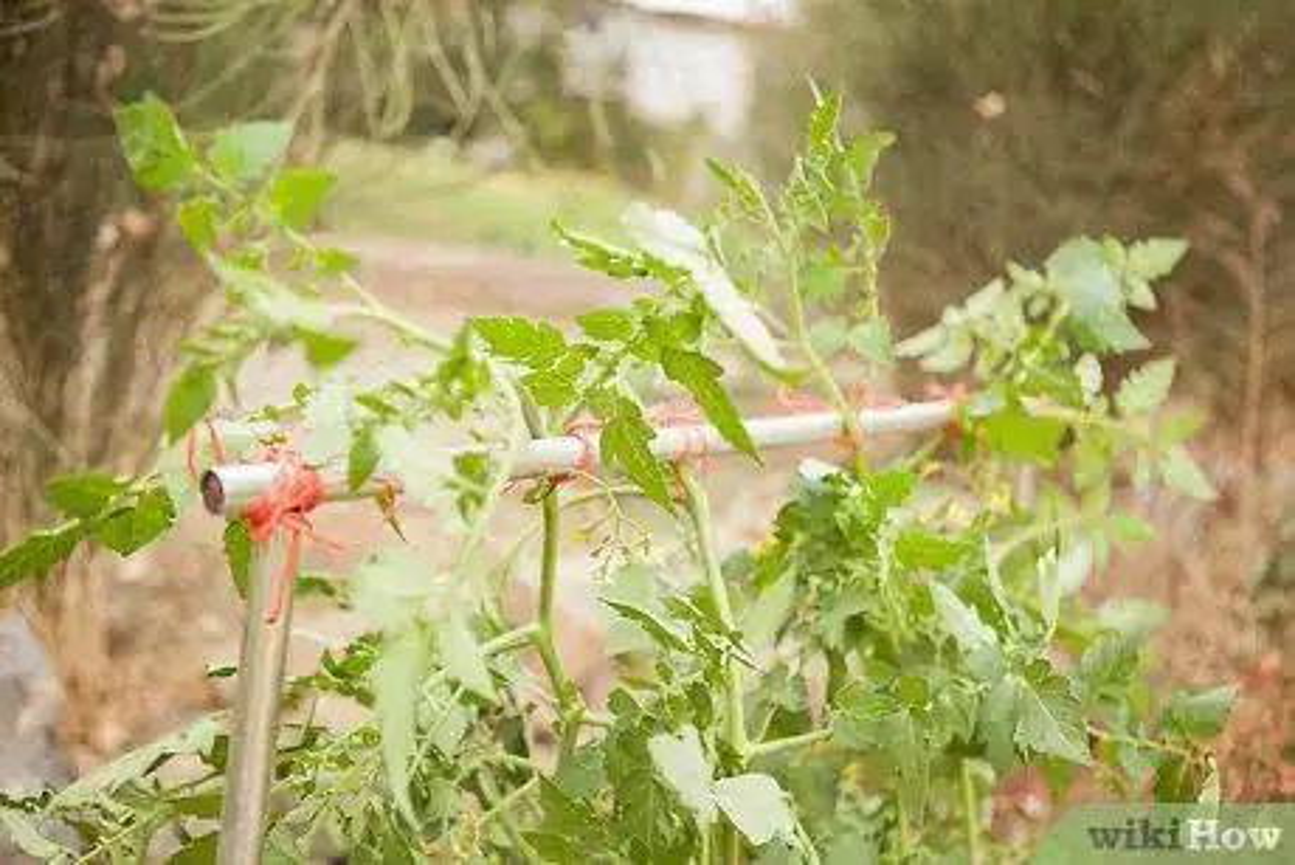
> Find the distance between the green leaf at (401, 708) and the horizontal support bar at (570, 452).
29 cm
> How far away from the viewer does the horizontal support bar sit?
162 cm
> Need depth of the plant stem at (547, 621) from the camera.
172 cm
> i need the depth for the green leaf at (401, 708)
138 cm
